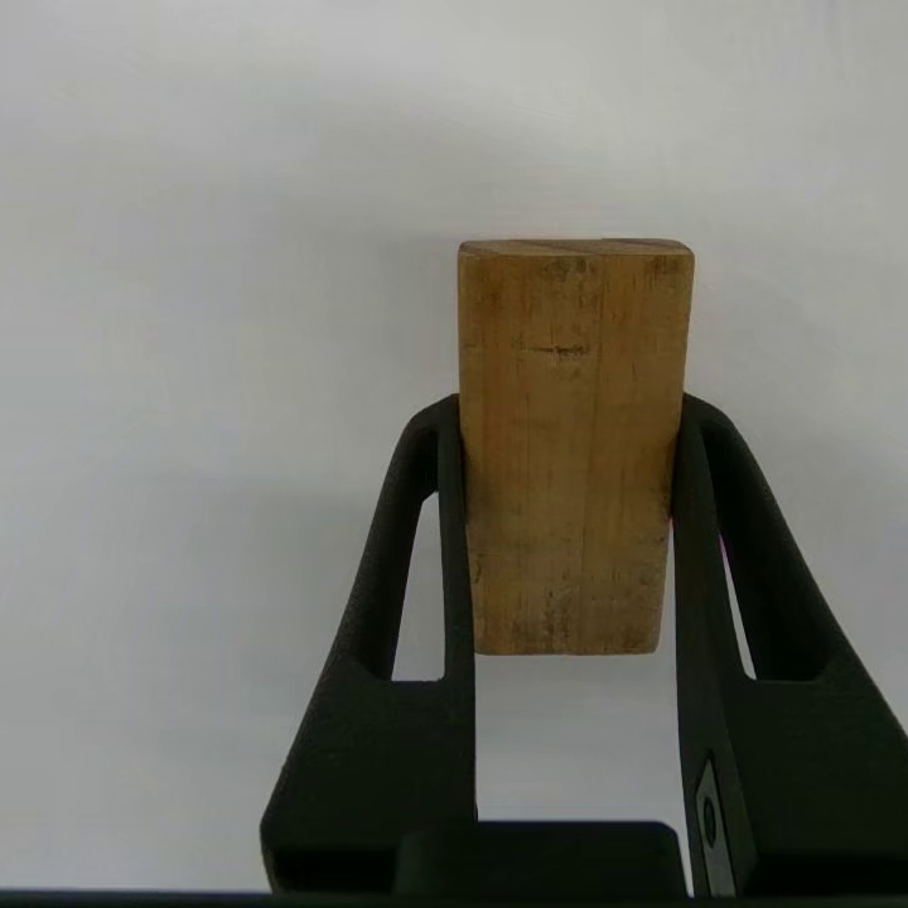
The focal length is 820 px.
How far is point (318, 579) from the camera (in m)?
0.188
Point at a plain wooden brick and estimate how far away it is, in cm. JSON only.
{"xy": [575, 380], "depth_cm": 12.1}
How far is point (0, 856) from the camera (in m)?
0.203
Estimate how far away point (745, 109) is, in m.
0.165
